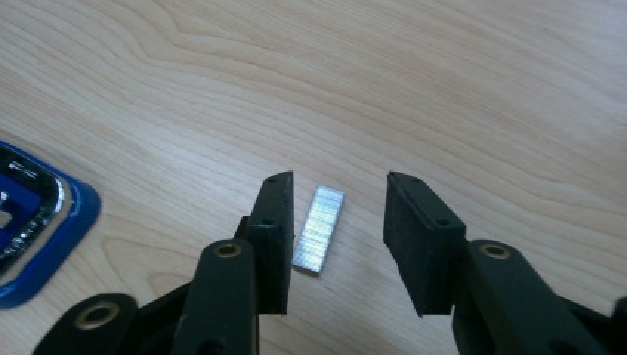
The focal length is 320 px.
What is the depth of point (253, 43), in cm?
18.6
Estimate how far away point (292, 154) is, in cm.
15.5
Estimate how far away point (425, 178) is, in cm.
14.8
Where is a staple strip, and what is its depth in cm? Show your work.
Location: (318, 228)
Endpoints: (305, 269), (330, 189)
Size in the image = √((330 − 305)² + (269 − 189)²) = 84 px
Real size ≈ 3.5 cm
Depth = focal length × real size ÷ size in the image = 320 × 3.5 ÷ 84 = 13.3 cm
